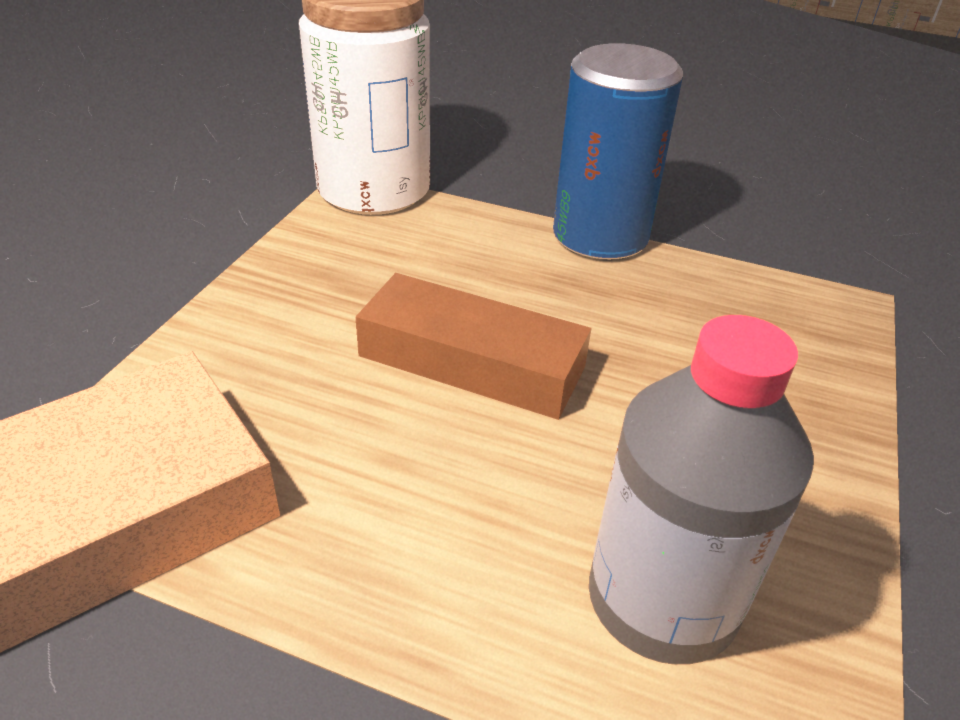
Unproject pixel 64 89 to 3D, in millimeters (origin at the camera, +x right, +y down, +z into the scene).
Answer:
(-369, -240, 705)

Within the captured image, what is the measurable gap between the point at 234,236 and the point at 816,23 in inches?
29.31

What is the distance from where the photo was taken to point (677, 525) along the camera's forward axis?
0.262 m

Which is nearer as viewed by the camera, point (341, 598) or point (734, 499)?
point (734, 499)

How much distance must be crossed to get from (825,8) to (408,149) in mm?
3325

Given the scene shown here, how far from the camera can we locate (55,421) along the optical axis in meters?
0.348

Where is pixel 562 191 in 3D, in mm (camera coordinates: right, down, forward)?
(53, -109, 515)

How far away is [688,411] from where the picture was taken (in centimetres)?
25.5

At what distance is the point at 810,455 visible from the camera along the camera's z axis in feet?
0.874

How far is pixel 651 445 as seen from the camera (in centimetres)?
26.2

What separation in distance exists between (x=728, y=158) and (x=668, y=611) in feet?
1.519

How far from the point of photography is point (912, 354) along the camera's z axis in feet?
1.533

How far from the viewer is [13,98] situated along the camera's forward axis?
687mm

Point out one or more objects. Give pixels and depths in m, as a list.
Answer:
- bottle [701, 495]: 0.252 m
- can [614, 148]: 0.472 m

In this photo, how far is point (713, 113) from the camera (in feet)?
2.358

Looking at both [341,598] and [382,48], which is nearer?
[341,598]

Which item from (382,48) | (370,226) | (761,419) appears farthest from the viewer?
(370,226)

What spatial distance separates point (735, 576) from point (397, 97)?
363 mm
